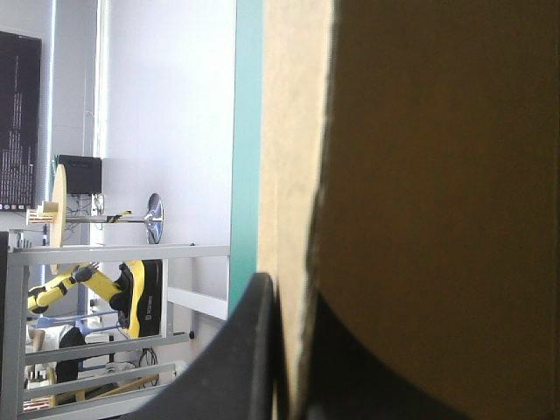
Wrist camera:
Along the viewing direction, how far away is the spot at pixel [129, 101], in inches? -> Approximately 141.8 inches.
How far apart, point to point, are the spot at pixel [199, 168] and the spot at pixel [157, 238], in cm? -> Around 69.9 centimeters.
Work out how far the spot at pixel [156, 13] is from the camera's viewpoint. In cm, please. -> The depth is 320.4 centimeters.
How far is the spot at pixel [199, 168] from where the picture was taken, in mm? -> 2449 millimeters.
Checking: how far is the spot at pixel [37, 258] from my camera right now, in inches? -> Close to 52.9 inches.
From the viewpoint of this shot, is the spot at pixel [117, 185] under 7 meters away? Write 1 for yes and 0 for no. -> 1
